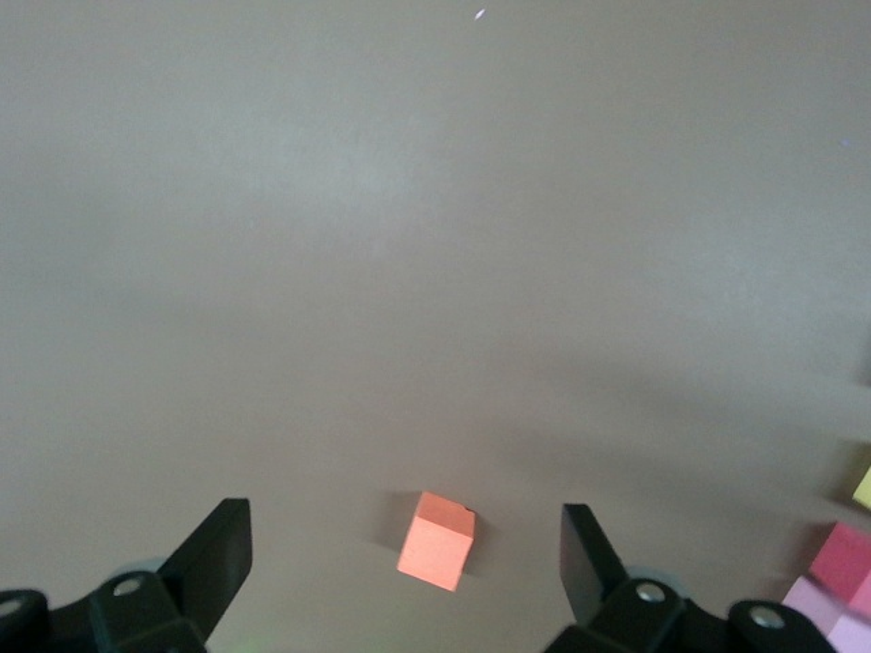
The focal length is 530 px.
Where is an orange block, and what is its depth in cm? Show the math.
Position in the image: (436, 542)
Endpoints: (423, 582), (453, 501)
Span in the image = √((453 − 423)² + (582 − 501)²) = 86 px
Real span ≈ 8.4 cm
Distance = focal length × real span ÷ span in the image = 530 × 8.4 ÷ 86 = 51.8 cm
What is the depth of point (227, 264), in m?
0.56
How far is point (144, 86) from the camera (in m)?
0.54
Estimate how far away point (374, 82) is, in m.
0.52
